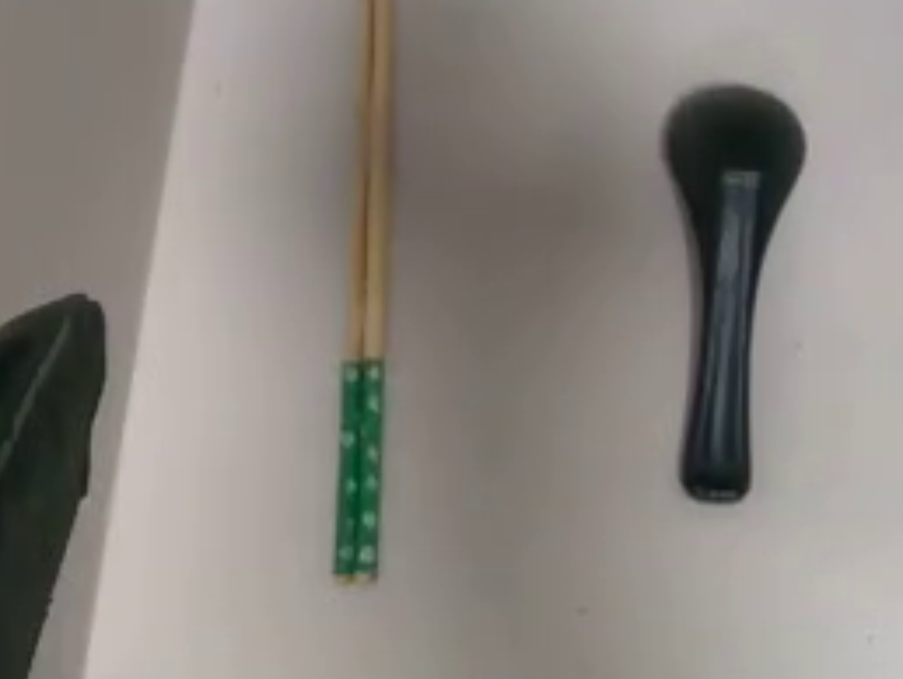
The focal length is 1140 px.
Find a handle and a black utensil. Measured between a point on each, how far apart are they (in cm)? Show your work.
Handle: at (715, 460), depth ≈ 37.1 cm
Black utensil: at (729, 127), depth ≈ 38.3 cm
Gap in the image plane ≈ 11.1 cm
Depth gap = 38.3 − 37.1 = 1.2 cm
Straight-line distance = √(gap in the image plane² + depth gap²) = √(11.1² + 1.2²) = 11.2 cm
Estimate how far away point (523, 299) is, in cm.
40.1
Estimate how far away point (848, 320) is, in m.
0.388
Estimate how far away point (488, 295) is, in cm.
40.2
